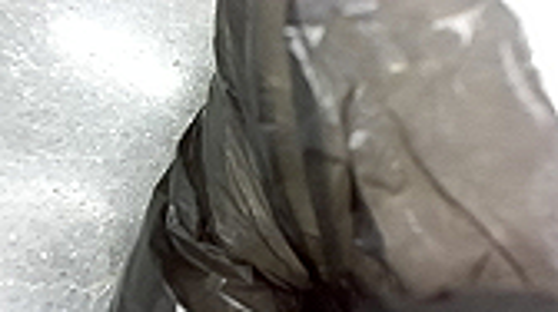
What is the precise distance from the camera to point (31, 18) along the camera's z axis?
5.44 inches

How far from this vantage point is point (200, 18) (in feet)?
0.55

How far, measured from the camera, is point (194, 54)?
162 mm

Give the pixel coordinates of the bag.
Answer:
(450, 157)

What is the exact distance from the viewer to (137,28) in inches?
6.09
